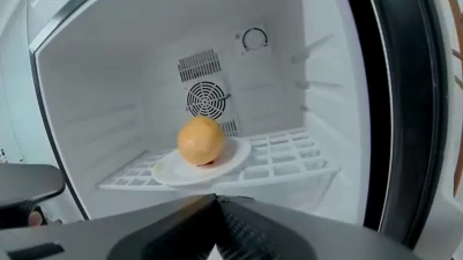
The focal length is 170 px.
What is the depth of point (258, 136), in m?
0.316
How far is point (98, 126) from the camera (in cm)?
28.1
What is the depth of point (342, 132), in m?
0.136
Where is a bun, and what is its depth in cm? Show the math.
Location: (201, 140)
Edges: (190, 163), (212, 119)
Span in the image = √((212 − 190)² + (163 − 119)²) = 49 px
Actual span ≈ 6.7 cm
Depth = focal length × actual span / span in the image = 170 × 6.7 / 49 = 23.2 cm
